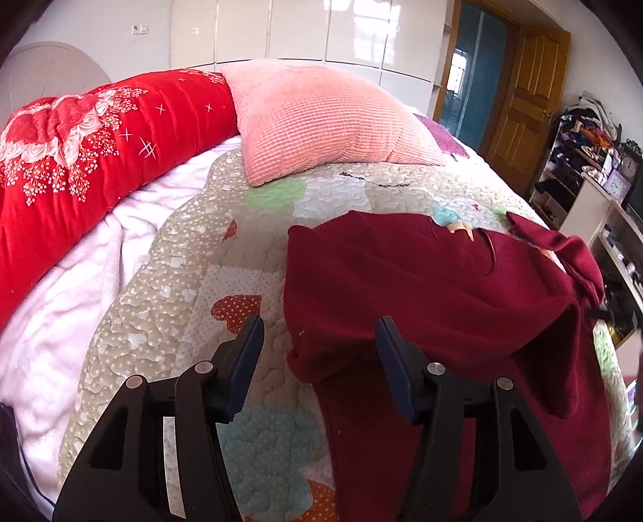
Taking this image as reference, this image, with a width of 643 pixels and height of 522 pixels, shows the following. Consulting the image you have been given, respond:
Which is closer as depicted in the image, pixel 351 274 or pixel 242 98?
pixel 351 274

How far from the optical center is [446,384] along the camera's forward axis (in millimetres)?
66

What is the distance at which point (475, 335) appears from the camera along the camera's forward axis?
0.605 ft

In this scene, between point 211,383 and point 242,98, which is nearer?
point 211,383

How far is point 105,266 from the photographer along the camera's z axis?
0.21 m

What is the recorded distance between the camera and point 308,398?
6.07 inches

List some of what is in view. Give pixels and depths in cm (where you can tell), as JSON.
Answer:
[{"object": "dark red sweater", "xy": [422, 289], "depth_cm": 21.8}, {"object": "red flowered quilt", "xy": [100, 152]}, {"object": "pink ribbed pillow", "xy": [321, 120], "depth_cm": 31.4}, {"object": "desk", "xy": [586, 209]}, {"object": "wooden door", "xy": [527, 88]}, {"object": "patchwork bedspread", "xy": [181, 281], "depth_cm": 21.1}]

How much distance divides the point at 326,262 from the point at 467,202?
0.32 m

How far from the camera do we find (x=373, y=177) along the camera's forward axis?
38.2 centimetres

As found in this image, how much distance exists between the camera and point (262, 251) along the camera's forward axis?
0.822 ft

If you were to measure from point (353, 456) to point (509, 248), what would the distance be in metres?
0.34

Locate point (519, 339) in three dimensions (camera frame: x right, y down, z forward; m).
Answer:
(0.196, 0.074, 0.174)

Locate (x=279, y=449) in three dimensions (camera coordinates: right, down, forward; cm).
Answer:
(-2.6, 12.0, 12.6)

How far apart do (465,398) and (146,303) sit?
24.1 centimetres

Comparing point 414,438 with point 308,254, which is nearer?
point 414,438

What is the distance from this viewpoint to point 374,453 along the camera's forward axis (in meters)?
0.12

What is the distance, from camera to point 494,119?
2.00 meters

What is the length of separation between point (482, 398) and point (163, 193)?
1.432ft
